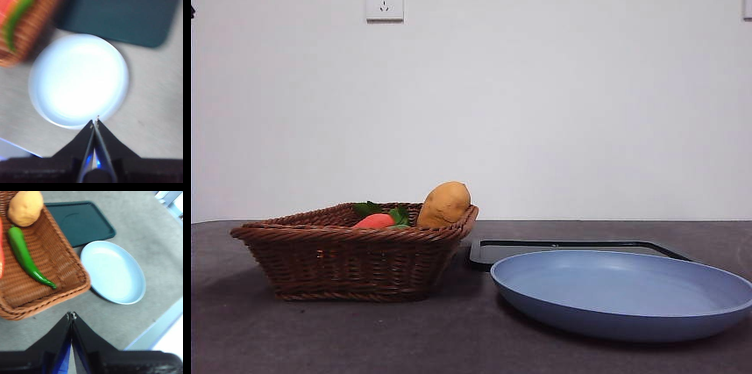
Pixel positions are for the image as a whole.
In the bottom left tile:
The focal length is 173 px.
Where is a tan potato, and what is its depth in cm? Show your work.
Location: (25, 207)
Edges: (8, 209), (42, 209)
Span in the image = 42 - 8 = 34 px
Real span: about 7.3 cm
Depth = focal length * real span / span in the image = 173 * 7.3 / 34 = 37.1 cm
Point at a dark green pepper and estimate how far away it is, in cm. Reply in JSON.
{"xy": [24, 255], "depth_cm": 34.8}
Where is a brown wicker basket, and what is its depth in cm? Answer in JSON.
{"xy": [23, 290], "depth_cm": 34.1}
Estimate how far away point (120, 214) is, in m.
0.673
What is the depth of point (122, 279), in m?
0.493
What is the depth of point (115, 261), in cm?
52.1
